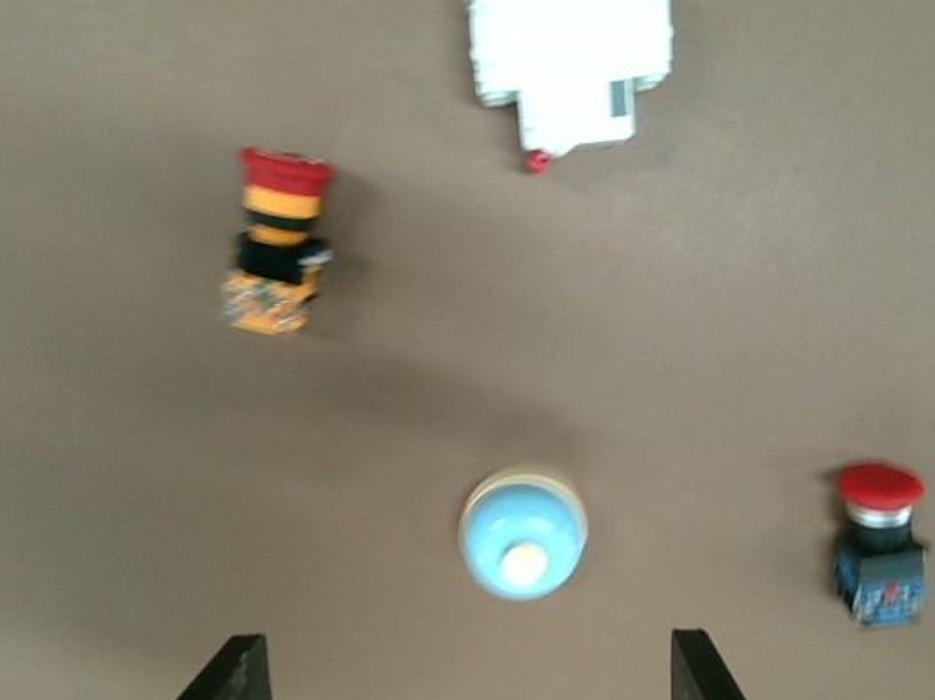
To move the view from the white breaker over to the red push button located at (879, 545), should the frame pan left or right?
right
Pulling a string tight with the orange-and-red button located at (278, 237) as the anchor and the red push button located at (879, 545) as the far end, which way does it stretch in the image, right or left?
right
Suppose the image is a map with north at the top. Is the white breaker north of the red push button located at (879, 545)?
yes
